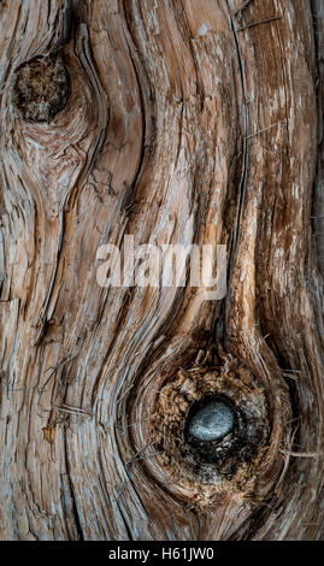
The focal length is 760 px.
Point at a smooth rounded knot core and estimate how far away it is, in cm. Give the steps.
Pixel: (212, 420)
Endpoints: (189, 434), (231, 408)
Apparent size = √((231 - 189)² + (434 - 408)²) = 49 px
Actual size ≈ 2.8 cm
Depth = focal length · actual size / apparent size = 760 · 2.8 / 49 = 43.4 cm
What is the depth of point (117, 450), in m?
0.452
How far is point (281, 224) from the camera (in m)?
0.453
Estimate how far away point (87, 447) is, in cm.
45.2
